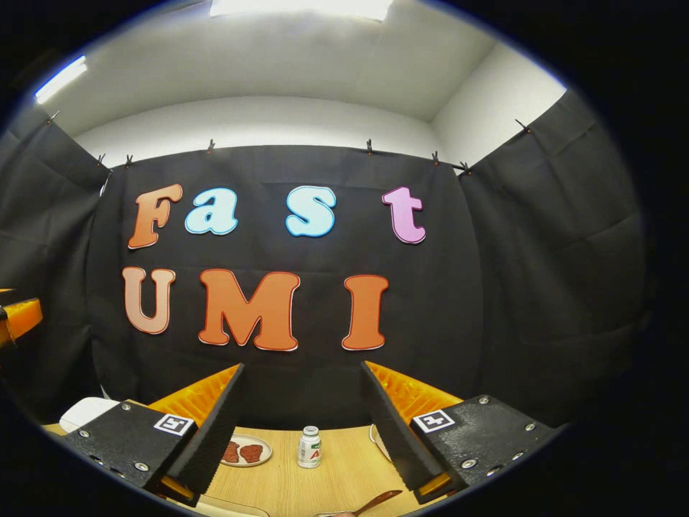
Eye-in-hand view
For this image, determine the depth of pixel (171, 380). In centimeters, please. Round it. 58 cm
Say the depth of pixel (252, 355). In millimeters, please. 683 mm
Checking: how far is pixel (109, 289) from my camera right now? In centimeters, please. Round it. 57 cm
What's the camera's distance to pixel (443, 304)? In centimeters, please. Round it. 87 cm
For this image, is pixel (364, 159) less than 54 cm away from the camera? no
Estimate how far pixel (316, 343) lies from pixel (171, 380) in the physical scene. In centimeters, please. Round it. 62 cm
